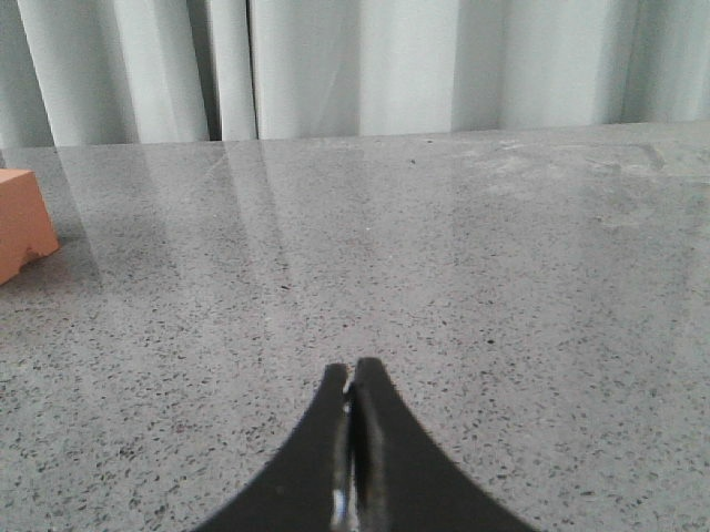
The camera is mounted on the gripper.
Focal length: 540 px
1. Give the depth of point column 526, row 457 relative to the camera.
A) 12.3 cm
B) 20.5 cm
B
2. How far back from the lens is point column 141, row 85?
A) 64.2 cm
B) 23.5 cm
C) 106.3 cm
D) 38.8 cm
A
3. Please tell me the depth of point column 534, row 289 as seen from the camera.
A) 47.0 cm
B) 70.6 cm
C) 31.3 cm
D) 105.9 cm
C
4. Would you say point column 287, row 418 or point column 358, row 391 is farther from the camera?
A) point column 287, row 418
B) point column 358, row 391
A
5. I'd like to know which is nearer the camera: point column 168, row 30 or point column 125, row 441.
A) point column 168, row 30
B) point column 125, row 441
B
